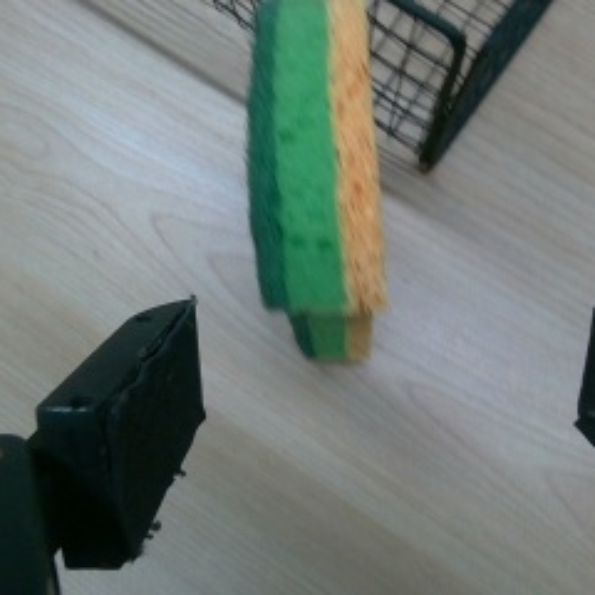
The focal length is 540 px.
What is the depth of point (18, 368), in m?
0.20
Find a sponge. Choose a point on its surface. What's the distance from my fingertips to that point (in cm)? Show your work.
Where the fingertips would meet: at (386, 328), depth ≈ 11.2 cm
Sponge: at (313, 149), depth ≈ 10.8 cm
Forward = object depth − fingertip depth = 10.8 − 11.2 = -0.4 cm
Right of the fingertips ≈ -1.5 cm
Down from the fingertips ≈ -3.6 cm
Straight-line distance = √(forward² + right² + down²) = √((-0.4)² + (-1.5)² + (-3.6)²) = 3.9 cm
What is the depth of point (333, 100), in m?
0.11
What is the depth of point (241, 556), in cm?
18.6
